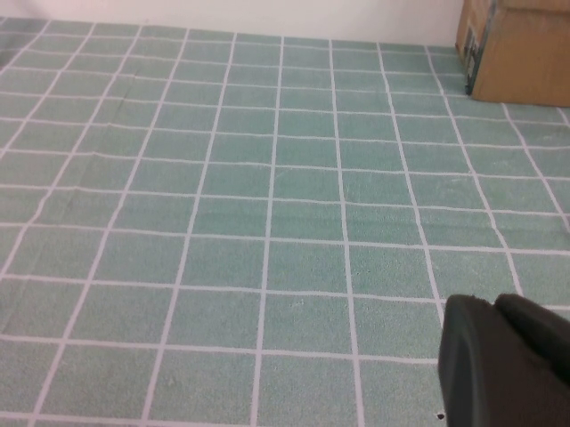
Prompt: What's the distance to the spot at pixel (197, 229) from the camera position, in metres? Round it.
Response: 0.35 m

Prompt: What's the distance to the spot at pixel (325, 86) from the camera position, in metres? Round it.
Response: 0.50 m

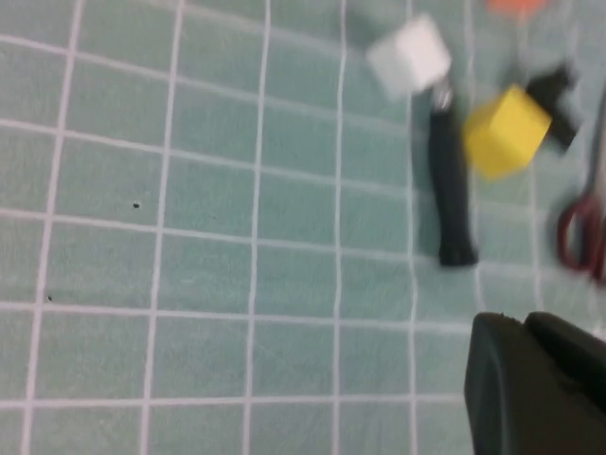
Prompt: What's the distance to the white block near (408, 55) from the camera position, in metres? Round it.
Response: 0.32 m

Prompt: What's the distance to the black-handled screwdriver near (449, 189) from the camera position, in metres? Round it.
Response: 0.34 m

